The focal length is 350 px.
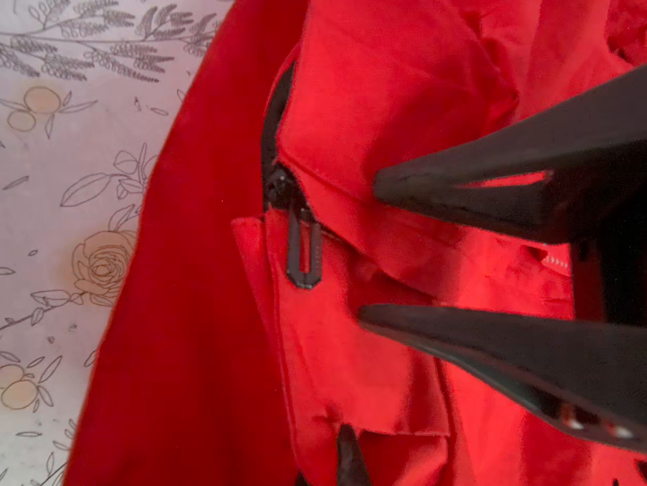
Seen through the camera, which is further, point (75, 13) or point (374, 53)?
point (75, 13)

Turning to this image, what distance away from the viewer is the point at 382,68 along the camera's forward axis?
115 millimetres

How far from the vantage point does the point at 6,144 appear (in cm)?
13.8

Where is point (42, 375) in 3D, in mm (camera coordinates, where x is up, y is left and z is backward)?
(-46, 104, -137)

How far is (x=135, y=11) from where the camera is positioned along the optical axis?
0.161m

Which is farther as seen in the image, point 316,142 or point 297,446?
point 316,142

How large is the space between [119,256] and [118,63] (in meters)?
0.079

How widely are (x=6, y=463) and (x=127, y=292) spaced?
6.5cm

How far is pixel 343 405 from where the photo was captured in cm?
11.1

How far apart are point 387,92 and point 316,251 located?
0.055 metres

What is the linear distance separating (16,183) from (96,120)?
36mm

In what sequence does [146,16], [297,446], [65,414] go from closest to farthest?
[297,446], [65,414], [146,16]

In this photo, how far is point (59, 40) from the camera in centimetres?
14.8

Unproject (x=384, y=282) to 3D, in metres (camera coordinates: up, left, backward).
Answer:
(-0.014, -0.023, -0.130)

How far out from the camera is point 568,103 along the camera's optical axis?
0.280 feet

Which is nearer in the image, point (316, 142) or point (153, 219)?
point (316, 142)

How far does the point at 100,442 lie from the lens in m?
0.137

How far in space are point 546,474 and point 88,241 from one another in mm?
257

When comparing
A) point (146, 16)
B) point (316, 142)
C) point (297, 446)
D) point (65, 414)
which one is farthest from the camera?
point (146, 16)

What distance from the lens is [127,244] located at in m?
0.152

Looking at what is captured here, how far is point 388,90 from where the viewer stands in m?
0.116

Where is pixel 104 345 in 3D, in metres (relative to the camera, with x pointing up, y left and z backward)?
(-0.037, 0.085, -0.142)

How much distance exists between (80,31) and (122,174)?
0.193 feet
